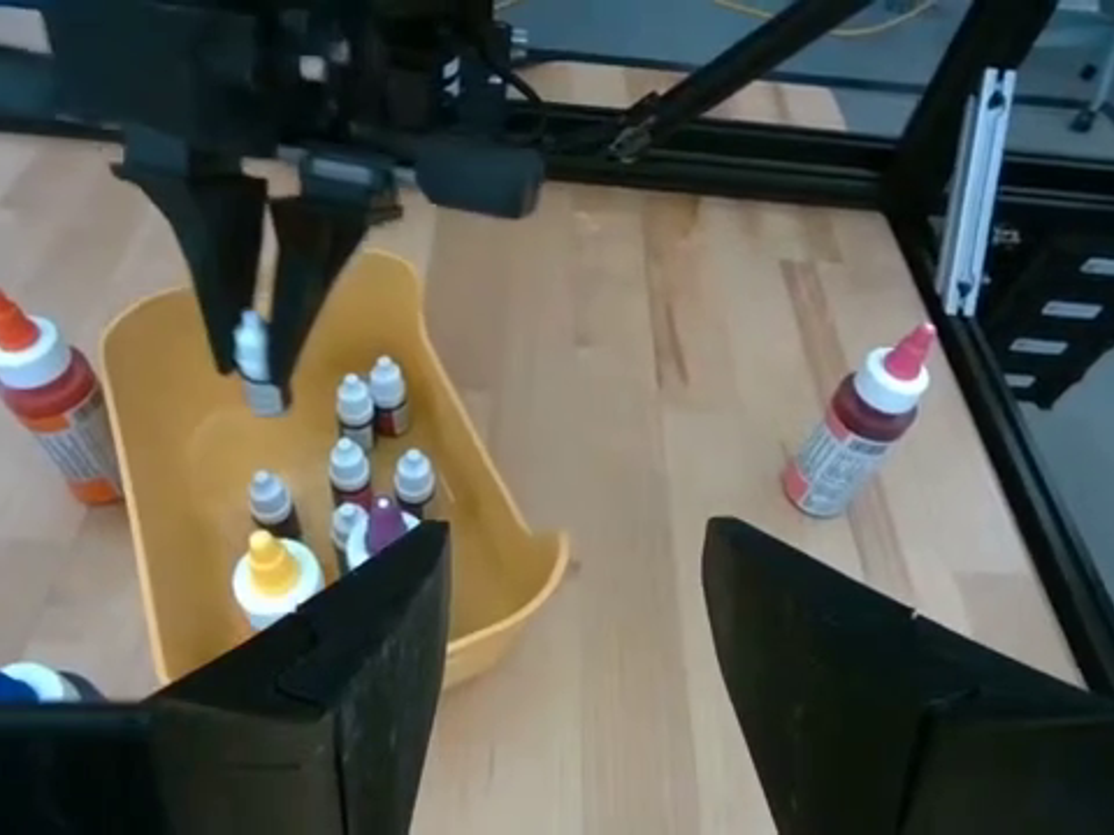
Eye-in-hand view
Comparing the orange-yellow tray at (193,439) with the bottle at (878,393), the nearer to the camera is the bottle.
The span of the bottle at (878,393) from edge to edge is 32 mm.
